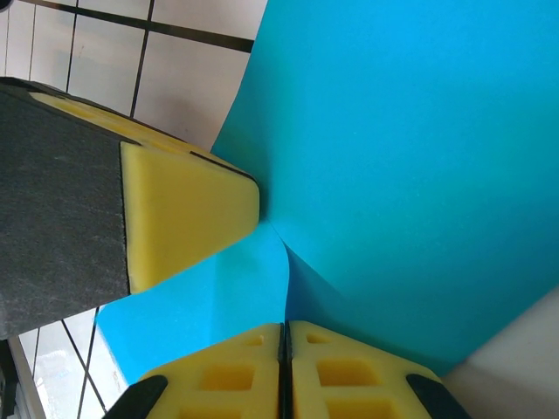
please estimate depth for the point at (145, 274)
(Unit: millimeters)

around 80 mm

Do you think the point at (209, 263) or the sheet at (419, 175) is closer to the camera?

the sheet at (419, 175)

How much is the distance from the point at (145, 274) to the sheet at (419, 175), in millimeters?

around 66 mm

